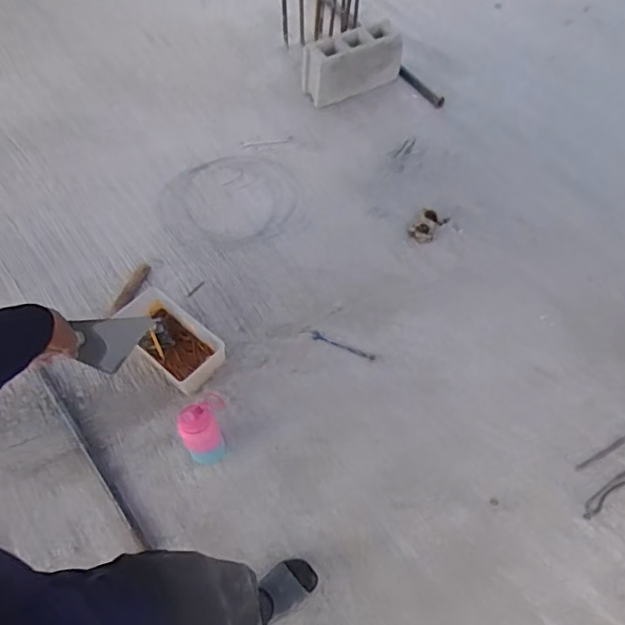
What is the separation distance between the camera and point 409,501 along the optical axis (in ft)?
4.285

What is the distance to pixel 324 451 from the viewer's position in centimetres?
138.4

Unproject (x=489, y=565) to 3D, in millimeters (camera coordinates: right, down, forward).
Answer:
(431, 616, 1213)

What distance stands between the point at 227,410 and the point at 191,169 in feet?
2.983

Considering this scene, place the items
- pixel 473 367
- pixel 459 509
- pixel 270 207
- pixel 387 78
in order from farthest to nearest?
1. pixel 387 78
2. pixel 270 207
3. pixel 473 367
4. pixel 459 509

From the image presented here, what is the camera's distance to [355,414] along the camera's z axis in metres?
1.435

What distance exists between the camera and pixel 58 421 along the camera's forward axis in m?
1.383

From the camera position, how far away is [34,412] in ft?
4.556

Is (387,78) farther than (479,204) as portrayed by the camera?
Yes

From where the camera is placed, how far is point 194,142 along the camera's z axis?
1.926 metres

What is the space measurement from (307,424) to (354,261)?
1.812 feet

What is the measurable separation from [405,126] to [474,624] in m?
1.647

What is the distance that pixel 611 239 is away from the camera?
5.798 ft

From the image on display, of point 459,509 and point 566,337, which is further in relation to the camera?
point 566,337

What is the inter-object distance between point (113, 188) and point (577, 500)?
172.6cm

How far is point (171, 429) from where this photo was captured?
1.371m

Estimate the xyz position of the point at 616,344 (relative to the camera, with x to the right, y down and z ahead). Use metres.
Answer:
(0.920, 0.097, 1.528)

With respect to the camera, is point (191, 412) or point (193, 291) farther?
point (193, 291)

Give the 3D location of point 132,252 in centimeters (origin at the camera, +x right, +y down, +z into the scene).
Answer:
(-55.0, -18.0, 166.1)

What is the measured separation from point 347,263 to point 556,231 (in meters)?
0.753

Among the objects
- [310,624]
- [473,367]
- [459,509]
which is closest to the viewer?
[310,624]

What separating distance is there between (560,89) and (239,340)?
1.685 m

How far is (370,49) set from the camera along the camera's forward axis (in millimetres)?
1966
